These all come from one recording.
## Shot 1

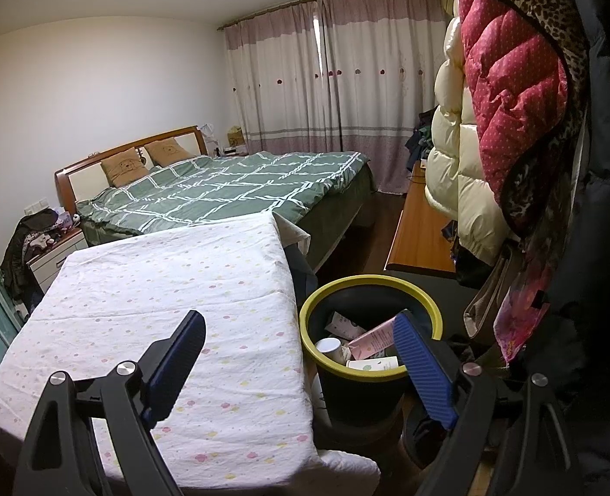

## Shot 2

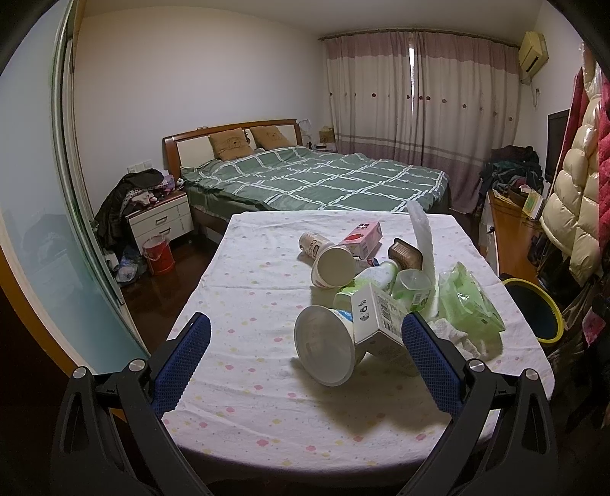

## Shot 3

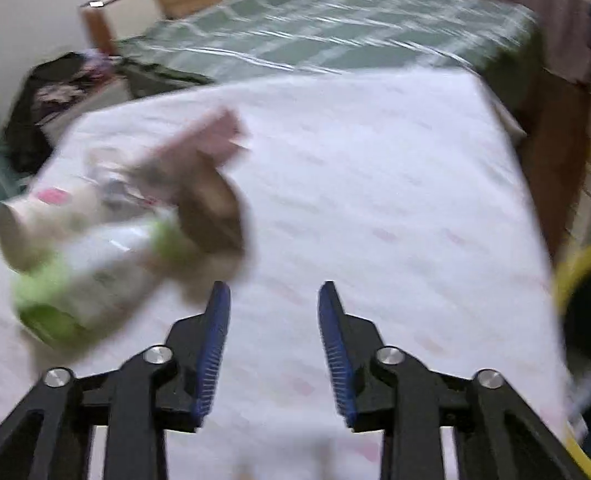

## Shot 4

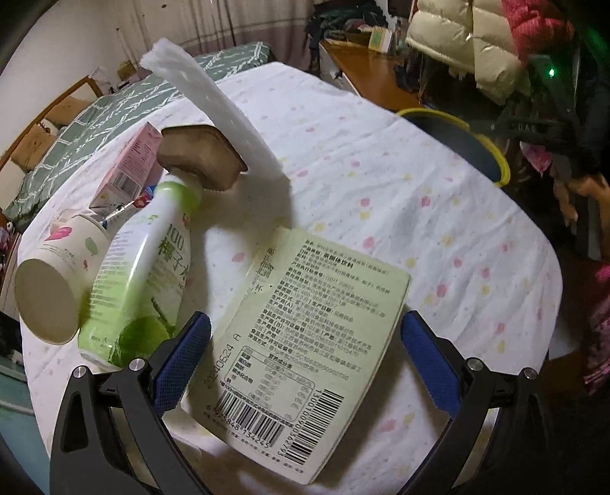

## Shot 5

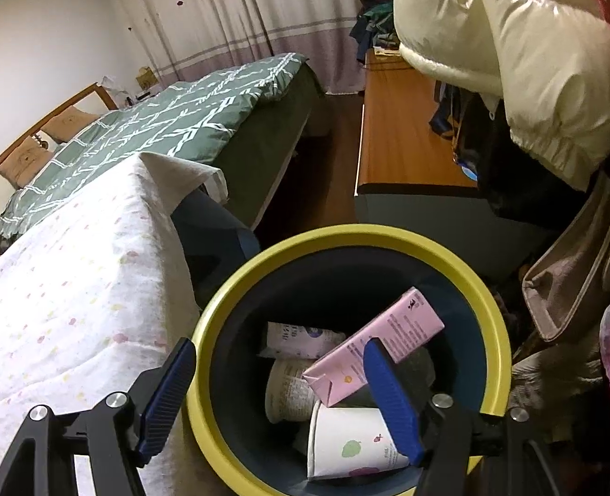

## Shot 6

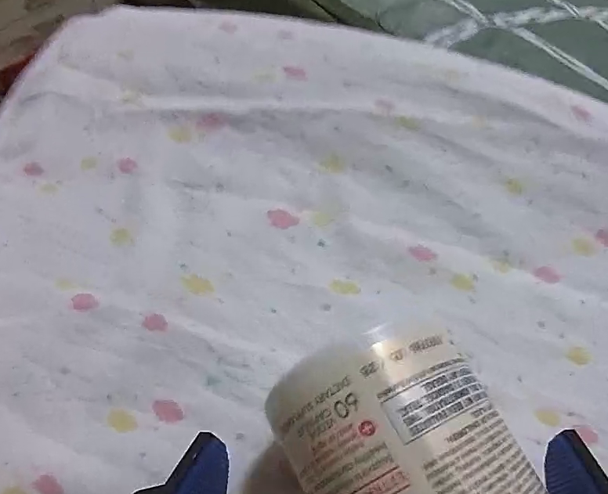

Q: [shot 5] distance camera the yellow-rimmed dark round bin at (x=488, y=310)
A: approximately 0.6 feet
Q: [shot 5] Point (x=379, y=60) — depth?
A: approximately 3.9 feet
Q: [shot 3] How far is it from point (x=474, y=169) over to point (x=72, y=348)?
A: approximately 1.2 feet
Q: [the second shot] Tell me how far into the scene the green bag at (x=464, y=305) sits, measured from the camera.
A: approximately 0.9 feet
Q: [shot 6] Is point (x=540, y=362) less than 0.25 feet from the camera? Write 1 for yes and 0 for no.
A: 0
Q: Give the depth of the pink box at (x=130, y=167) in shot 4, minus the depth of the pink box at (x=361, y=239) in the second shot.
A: -0.8 feet
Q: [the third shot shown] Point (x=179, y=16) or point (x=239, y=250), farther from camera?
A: point (x=179, y=16)
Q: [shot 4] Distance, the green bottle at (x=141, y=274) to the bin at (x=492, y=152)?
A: approximately 1.8 feet
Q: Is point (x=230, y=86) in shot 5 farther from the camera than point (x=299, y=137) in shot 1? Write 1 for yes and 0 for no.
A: 0
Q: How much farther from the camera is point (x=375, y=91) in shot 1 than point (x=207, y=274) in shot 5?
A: 6.5 feet
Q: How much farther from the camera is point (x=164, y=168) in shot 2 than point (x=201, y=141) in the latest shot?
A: 5.8 feet
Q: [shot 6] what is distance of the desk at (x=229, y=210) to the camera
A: approximately 0.5 feet
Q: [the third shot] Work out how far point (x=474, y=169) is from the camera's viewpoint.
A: approximately 0.9 feet
